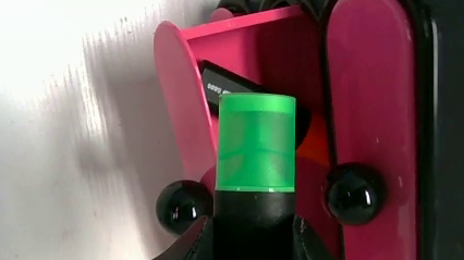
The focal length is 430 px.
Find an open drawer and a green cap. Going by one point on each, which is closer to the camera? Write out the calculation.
Open drawer: at (251, 63), depth ≈ 23.7 cm
Green cap: at (256, 145), depth ≈ 13.8 cm
Compare the depths: 13.8 < 23.7
Closer to the camera: green cap
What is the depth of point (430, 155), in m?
0.175
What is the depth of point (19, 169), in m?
0.253
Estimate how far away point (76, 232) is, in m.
0.281
